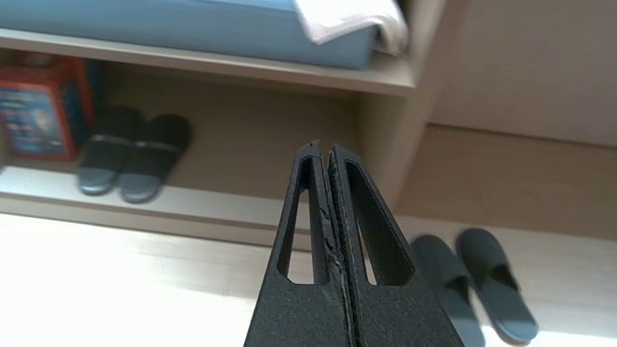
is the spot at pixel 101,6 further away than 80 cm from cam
no
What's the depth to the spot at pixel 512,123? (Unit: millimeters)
1266 mm
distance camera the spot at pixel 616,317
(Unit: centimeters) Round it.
87 cm
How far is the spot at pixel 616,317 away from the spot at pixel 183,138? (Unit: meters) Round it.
1.01 m
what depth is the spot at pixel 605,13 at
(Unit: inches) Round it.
41 in
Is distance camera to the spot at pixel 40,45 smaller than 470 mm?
no
